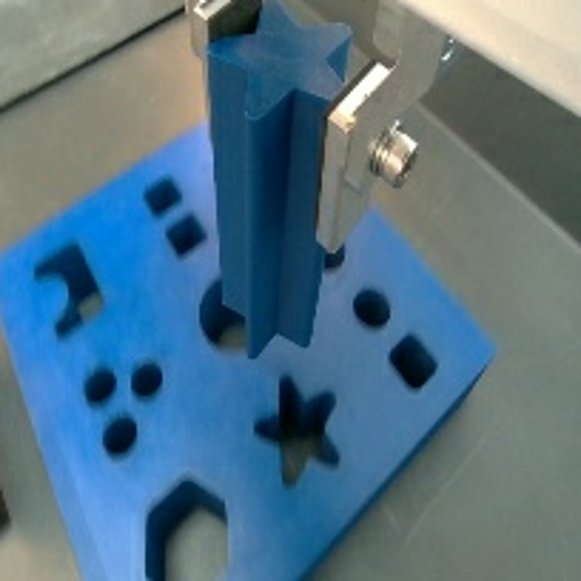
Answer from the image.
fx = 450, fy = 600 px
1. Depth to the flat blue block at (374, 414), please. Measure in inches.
Around 9.6 inches
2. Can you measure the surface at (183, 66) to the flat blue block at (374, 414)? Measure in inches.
Around 13.0 inches
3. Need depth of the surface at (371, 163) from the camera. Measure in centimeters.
Around 11.7 centimeters
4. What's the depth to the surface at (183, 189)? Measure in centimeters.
Around 30.5 centimeters
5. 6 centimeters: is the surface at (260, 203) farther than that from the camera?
Yes
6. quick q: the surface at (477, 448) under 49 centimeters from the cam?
Yes
